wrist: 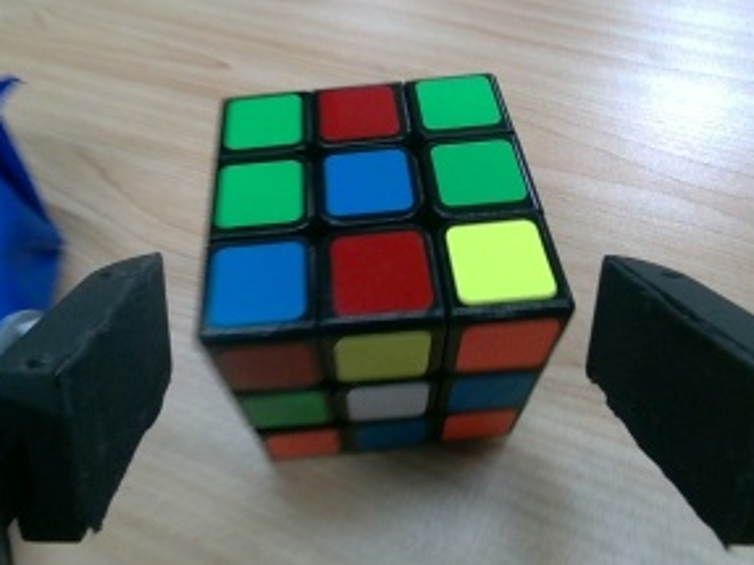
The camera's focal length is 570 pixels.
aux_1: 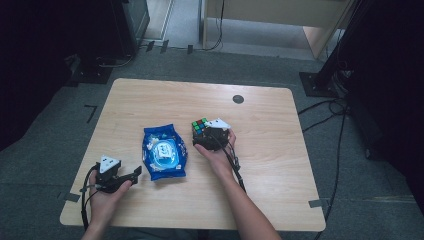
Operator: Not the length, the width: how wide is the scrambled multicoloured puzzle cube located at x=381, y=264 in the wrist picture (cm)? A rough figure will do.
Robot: approx. 5 centimetres
